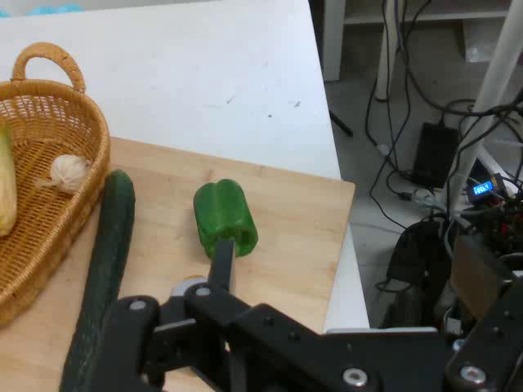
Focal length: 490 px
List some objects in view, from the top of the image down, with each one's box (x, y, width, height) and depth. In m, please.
wicker basket: [0, 42, 110, 284]; 0.699 m
black power adapter: [412, 122, 47, 67]; 1.768 m
yellow corn cob: [0, 124, 17, 112]; 0.581 m
wooden cutting board: [0, 138, 355, 254]; 0.607 m
garlic bulb: [37, 154, 54, 40]; 0.603 m
dark green cucumber: [59, 170, 76, 222]; 0.539 m
green bell pepper: [193, 179, 65, 79]; 0.544 m

